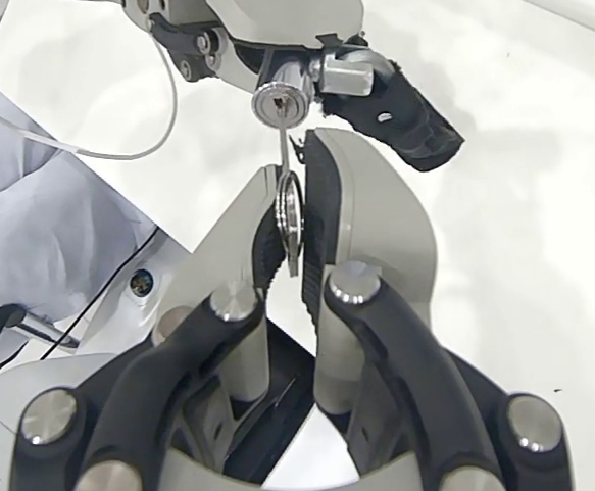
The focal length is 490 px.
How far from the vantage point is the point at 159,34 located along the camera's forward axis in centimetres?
20.2

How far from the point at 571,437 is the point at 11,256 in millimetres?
722

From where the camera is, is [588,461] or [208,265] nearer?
[208,265]

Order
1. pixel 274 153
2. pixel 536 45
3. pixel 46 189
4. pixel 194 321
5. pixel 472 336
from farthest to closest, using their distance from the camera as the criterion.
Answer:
pixel 46 189, pixel 274 153, pixel 472 336, pixel 536 45, pixel 194 321

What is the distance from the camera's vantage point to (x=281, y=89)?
0.482 ft

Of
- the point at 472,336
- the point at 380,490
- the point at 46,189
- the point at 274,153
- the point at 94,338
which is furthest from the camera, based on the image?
the point at 94,338

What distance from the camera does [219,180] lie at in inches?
20.75

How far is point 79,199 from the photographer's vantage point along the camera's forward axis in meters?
0.72

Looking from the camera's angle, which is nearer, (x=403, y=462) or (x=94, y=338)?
(x=403, y=462)

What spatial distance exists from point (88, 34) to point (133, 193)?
20.6cm

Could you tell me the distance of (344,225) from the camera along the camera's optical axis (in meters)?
0.10

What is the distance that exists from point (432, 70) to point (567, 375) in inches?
11.45

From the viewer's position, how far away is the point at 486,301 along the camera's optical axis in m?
0.44

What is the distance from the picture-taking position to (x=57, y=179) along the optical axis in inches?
28.24

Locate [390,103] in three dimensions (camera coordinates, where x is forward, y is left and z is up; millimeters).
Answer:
(178, -34, 54)

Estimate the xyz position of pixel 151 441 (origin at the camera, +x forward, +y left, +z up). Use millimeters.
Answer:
(67, 19, -25)

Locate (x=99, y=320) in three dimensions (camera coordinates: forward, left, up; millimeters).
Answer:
(934, 369, -133)

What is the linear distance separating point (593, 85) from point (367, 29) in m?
0.21

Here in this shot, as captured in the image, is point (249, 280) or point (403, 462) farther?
point (249, 280)

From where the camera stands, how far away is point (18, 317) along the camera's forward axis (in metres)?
0.74

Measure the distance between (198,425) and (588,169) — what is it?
0.41m

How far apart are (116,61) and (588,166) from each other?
20.21 inches

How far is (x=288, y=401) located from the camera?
913mm
